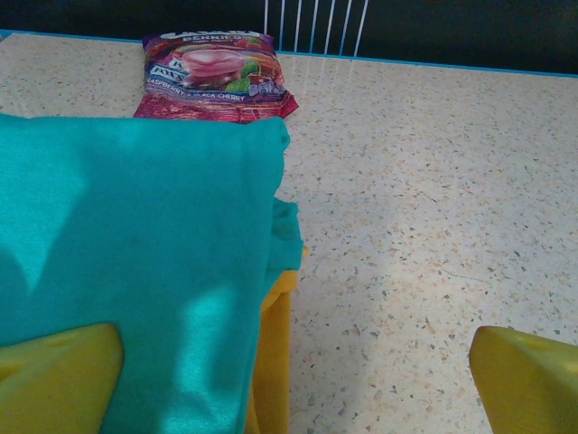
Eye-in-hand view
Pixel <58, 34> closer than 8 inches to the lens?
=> No.
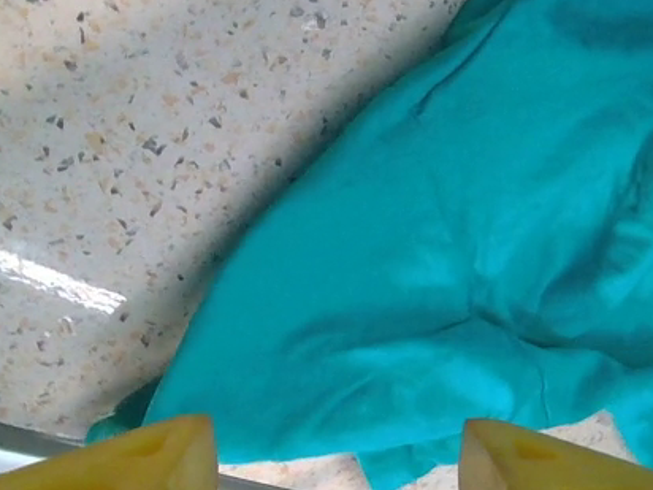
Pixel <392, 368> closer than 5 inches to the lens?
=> No.
